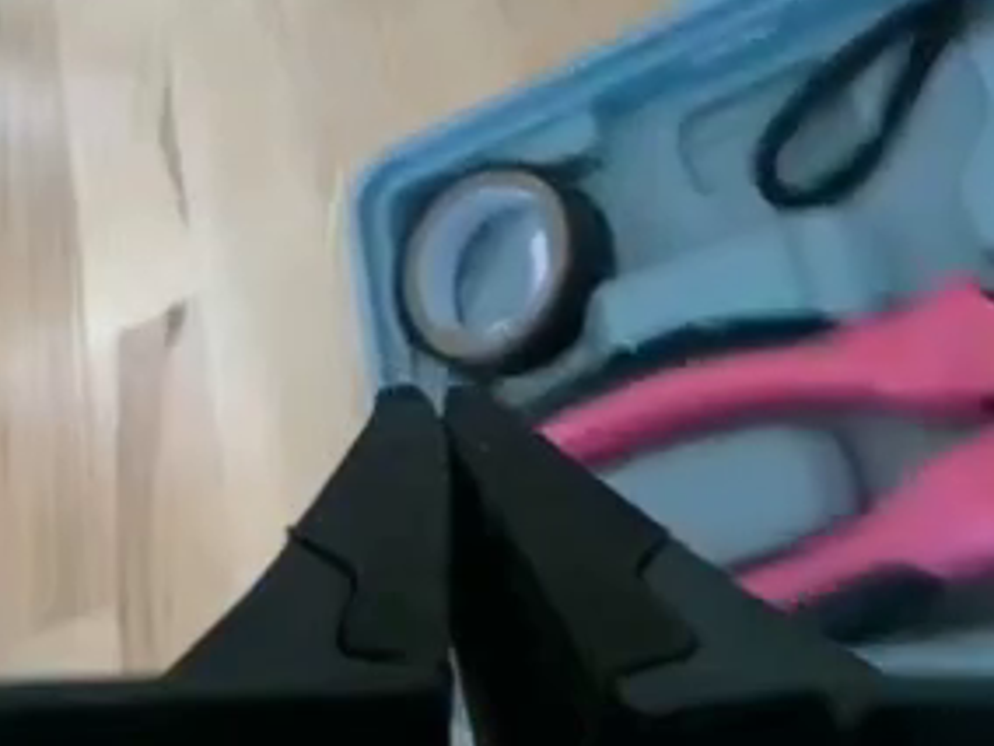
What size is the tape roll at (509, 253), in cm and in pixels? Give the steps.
True span ≈ 4.1 cm
Edges: (456, 367), (543, 176)
Span in the image = √((543 − 456)² + (367 − 176)²) = 210 px
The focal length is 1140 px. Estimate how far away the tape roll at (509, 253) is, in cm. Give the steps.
Depth = focal length × true span / span in the image = 1140 × 4.1 / 210 = 22.3 cm
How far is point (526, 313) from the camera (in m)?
0.216
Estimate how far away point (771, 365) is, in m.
0.185
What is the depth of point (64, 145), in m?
0.356
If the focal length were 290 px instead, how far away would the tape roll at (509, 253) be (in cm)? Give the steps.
Depth = focal length × true span / span in the image = 290 × 4.1 / 210 = 5.7 cm
